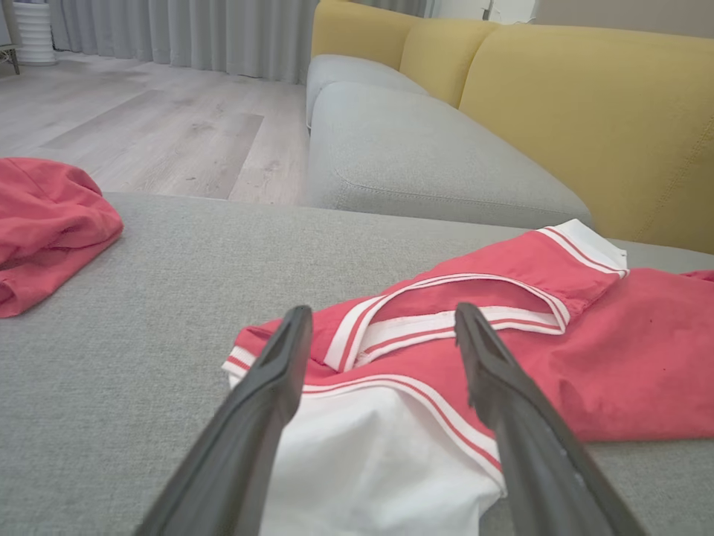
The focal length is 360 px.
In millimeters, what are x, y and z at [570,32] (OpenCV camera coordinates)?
(588, -651, 969)

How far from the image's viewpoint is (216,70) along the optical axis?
3.317 metres

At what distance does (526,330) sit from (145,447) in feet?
0.752

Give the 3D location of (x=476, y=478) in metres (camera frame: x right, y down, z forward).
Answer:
(0.053, 0.095, 0.155)

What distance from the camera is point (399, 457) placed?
155mm

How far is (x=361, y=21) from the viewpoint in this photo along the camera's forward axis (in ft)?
8.107

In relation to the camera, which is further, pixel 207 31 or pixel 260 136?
pixel 207 31

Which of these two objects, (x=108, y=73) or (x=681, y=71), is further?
(x=108, y=73)

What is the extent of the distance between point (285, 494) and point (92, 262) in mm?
236

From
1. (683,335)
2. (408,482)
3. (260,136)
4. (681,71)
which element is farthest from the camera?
(260,136)

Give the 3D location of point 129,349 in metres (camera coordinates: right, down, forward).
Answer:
(-0.133, 0.048, 0.217)

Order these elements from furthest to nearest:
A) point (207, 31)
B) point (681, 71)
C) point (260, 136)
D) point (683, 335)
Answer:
point (207, 31) > point (260, 136) > point (681, 71) > point (683, 335)

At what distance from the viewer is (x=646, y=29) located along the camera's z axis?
1021 mm

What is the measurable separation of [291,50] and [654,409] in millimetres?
3766

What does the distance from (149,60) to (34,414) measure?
3.905m

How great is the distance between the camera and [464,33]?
1.585m

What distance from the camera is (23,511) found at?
14.5 cm

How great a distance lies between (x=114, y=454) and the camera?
168 millimetres

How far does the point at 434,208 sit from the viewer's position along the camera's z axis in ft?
2.088

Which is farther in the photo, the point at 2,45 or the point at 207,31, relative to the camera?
the point at 207,31

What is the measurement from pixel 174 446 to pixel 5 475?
69 mm

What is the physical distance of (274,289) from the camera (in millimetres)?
277
